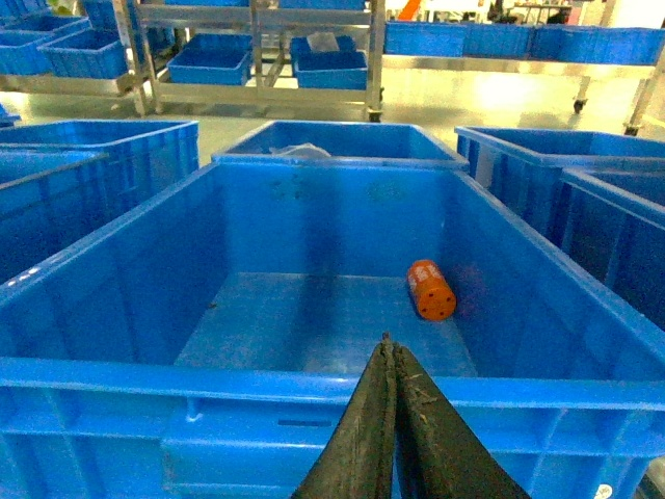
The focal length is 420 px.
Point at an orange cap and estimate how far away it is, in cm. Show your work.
Location: (431, 290)
Edge pixels: (411, 297), (447, 284)
Size in pixels = √((447 - 411)² + (297 - 284)²) = 38 px
True size ≈ 4.5 cm
Distance = focal length × true size / size in pixels = 420 × 4.5 / 38 = 49.7 cm
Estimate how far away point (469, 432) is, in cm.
7.3
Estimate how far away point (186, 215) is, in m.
0.42
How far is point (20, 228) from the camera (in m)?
0.42
